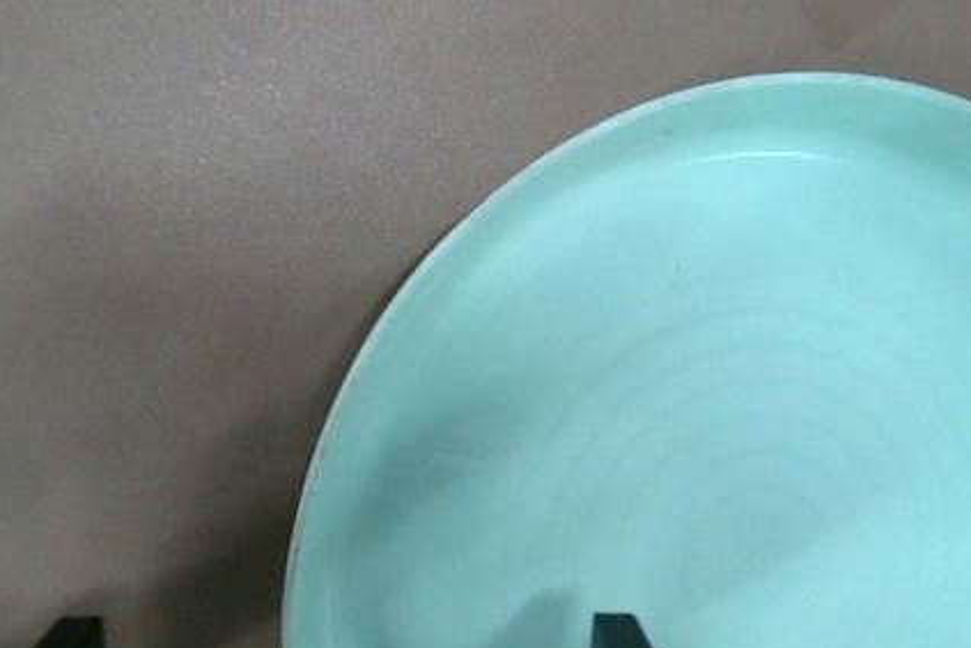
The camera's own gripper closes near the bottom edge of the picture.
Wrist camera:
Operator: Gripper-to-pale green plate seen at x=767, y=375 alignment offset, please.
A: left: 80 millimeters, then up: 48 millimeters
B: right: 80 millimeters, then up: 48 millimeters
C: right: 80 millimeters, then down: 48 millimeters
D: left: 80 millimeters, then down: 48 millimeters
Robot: B: right: 80 millimeters, then up: 48 millimeters
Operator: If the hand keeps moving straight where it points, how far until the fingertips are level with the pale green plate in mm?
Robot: 9 millimeters
